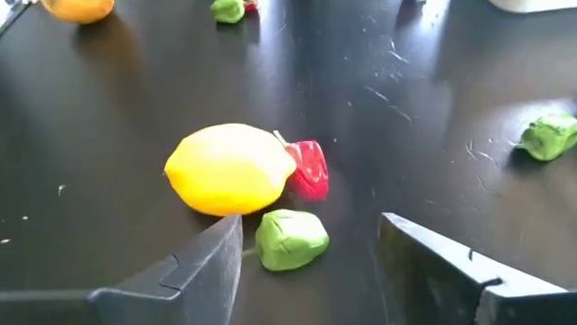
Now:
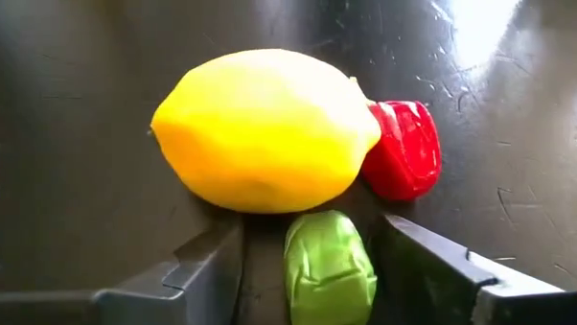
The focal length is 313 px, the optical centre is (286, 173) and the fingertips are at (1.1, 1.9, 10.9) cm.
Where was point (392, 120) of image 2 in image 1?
[299, 157]
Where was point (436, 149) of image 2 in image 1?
[325, 171]
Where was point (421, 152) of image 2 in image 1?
[316, 174]
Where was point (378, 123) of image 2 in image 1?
[292, 157]
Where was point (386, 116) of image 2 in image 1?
[296, 156]
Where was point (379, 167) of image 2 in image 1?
[295, 183]
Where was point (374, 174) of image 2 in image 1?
[294, 188]
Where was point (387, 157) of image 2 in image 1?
[299, 177]
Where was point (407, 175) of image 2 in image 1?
[309, 186]
